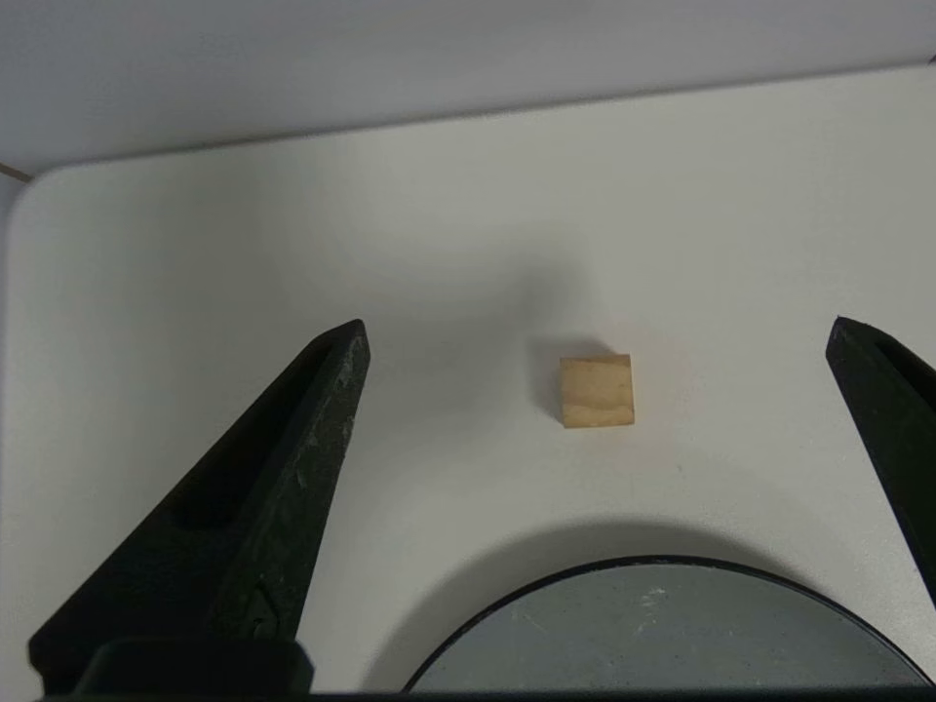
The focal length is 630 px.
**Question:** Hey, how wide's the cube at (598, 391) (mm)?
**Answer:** Close to 27 mm.

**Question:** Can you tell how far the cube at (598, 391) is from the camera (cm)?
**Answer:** Depth: 22.9 cm.

